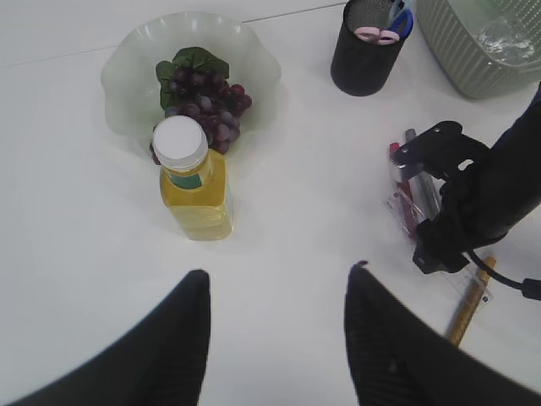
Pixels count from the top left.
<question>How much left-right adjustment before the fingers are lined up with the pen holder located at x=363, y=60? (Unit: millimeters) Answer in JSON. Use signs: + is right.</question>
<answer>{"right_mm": 106}</answer>
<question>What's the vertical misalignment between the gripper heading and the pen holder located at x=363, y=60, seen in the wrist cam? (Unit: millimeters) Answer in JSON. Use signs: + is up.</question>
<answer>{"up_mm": 37}</answer>
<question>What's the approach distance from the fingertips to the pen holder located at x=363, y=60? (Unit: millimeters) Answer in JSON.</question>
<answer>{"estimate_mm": 425}</answer>
